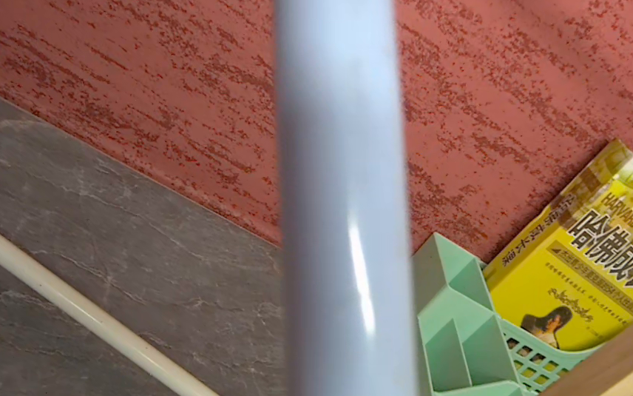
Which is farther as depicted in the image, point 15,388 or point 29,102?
point 29,102

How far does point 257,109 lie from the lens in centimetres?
46.9

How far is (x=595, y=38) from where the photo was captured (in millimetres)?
421

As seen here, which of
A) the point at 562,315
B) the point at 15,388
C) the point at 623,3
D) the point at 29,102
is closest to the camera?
the point at 15,388

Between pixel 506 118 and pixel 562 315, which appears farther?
pixel 562 315

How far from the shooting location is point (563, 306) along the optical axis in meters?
0.509

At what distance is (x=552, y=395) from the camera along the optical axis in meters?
0.267

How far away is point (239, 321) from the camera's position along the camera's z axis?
1.371 feet

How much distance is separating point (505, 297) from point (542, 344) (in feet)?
0.196

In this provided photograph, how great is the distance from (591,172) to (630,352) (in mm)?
270

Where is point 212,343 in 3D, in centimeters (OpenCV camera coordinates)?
(-7.7, 10.3, 38.7)

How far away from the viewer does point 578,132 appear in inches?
18.48

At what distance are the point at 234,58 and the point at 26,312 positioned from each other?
0.792 ft

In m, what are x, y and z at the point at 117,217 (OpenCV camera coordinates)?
(-0.158, 0.015, 0.420)

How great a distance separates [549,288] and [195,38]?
0.412m

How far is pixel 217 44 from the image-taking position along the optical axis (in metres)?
0.439

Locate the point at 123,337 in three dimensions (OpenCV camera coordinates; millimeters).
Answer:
(-119, 81, 326)

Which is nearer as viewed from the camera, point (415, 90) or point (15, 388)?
point (15, 388)

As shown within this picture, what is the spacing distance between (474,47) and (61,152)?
1.186 feet

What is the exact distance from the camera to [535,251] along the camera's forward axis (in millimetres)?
482

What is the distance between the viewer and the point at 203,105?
0.469m

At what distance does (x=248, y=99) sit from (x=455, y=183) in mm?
221

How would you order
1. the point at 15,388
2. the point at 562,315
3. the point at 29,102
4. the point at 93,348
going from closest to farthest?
the point at 15,388 < the point at 93,348 < the point at 29,102 < the point at 562,315
